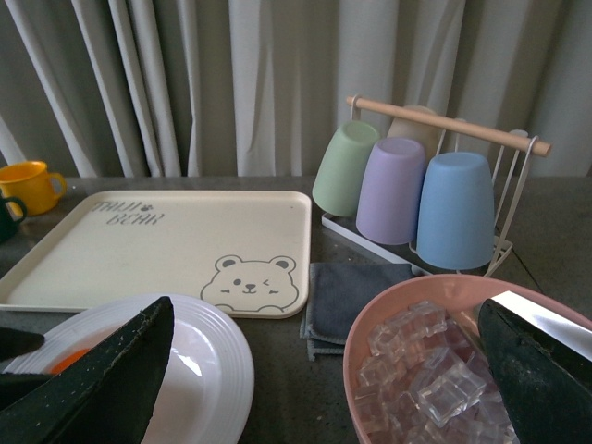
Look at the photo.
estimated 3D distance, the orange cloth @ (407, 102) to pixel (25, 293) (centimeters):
Not in view.
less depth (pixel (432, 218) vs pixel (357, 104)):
pixel (432, 218)
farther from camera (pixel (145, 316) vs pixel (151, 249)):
pixel (151, 249)
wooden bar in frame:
Yes.
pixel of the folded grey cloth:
(347, 291)
